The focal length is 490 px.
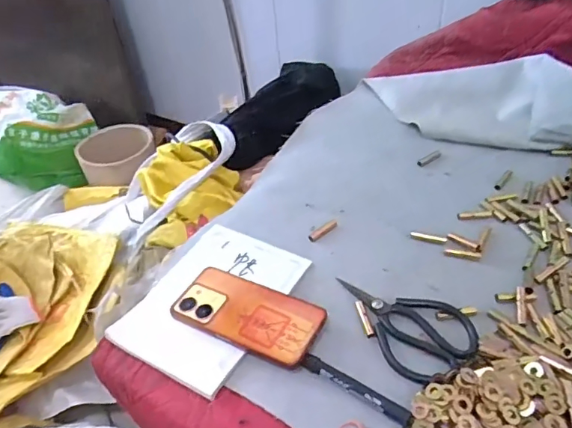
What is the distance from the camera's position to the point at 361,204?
2.190ft

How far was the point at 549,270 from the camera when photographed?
0.541 meters

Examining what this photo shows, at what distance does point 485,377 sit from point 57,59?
1506mm

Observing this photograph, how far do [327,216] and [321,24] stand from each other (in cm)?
53.6

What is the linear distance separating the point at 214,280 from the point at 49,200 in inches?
34.25

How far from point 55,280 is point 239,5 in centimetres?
69.6

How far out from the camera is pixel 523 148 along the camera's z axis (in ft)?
2.359

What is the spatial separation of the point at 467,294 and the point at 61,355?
67.8 cm

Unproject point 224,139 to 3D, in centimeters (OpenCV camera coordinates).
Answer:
(-11.6, -14.2, 92.5)

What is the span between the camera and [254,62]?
1108 millimetres

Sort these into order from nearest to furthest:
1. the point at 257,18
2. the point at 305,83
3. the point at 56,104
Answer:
the point at 305,83 < the point at 257,18 < the point at 56,104

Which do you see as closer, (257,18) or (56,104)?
(257,18)

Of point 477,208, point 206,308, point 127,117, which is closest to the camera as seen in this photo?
point 206,308

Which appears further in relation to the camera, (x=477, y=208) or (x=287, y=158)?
(x=287, y=158)

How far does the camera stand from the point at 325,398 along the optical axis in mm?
464

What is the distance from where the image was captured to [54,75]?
152.1cm

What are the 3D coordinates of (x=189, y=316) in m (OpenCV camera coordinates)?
(-0.106, 0.113, 0.535)

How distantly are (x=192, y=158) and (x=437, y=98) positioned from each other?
1.485 feet

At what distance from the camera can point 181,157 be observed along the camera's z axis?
0.911 meters

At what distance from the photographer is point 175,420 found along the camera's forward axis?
1.552 ft

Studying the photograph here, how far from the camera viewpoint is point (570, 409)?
41.7cm

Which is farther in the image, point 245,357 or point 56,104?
point 56,104

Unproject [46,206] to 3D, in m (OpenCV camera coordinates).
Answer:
(-0.611, -0.018, 1.244)
